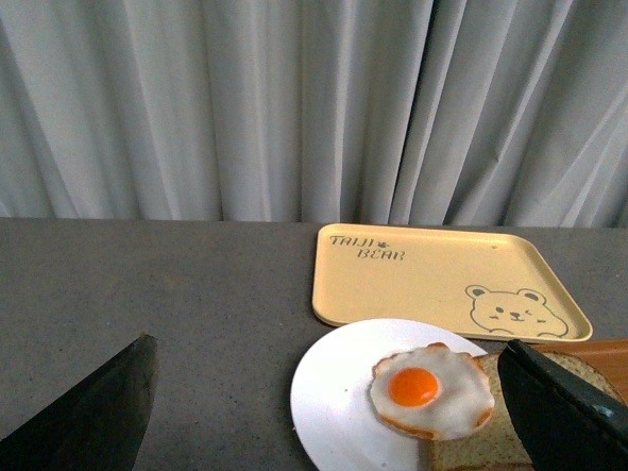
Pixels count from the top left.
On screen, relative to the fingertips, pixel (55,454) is lower.
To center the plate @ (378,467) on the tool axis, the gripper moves 6.3 centimeters right and 23.7 centimeters down.
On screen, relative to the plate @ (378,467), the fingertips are higher.
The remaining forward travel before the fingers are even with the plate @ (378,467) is 12.9 centimeters.
